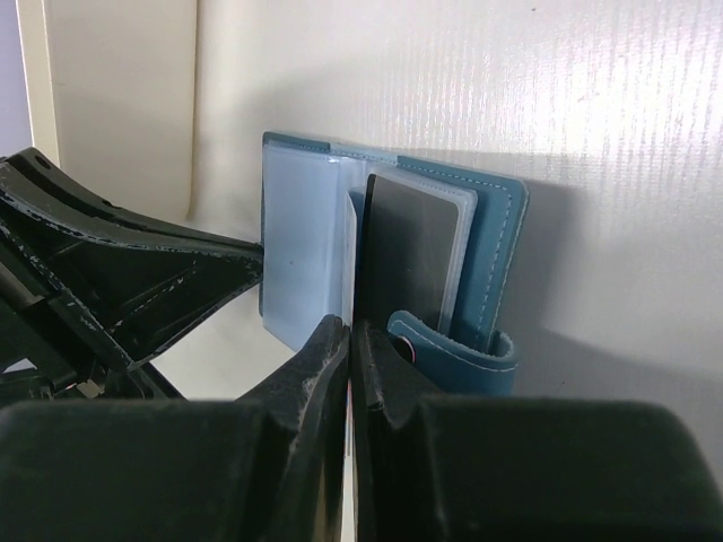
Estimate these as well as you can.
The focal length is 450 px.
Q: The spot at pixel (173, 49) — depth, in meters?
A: It's 0.258 m away.
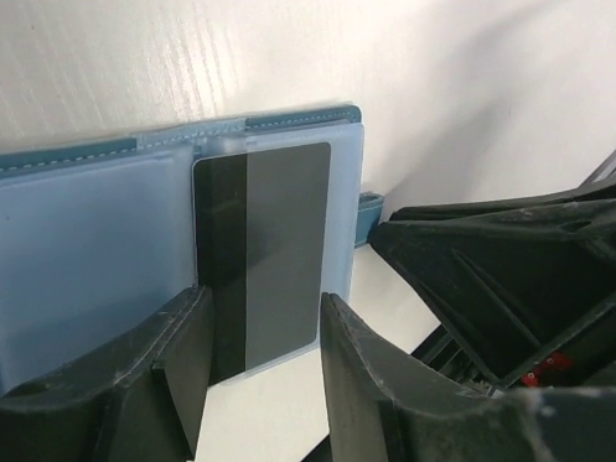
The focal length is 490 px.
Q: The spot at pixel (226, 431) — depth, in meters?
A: It's 0.206 m away.
